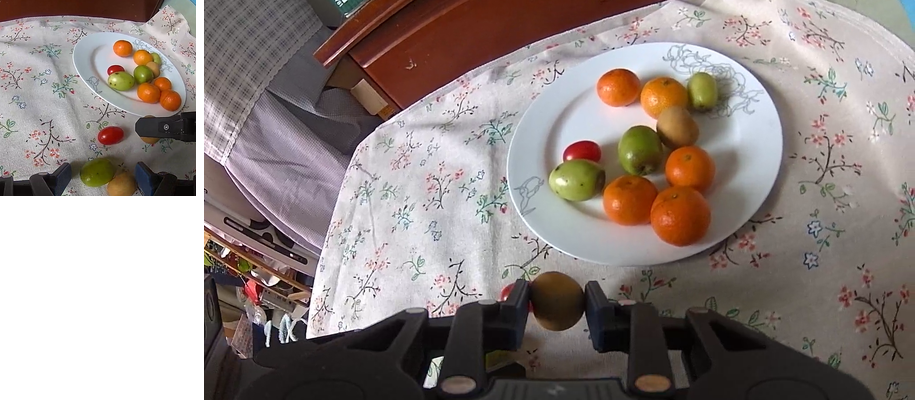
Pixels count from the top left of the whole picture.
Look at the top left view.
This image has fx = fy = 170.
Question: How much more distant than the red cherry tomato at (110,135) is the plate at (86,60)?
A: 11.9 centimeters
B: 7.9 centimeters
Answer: B

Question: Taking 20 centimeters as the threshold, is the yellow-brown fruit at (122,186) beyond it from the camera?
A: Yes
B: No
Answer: B

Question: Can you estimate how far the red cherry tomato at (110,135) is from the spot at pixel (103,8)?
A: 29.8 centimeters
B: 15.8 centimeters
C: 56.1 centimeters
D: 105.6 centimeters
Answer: A

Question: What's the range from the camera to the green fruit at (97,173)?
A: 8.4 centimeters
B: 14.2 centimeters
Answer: B

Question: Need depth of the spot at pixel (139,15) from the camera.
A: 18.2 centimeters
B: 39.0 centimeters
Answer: B

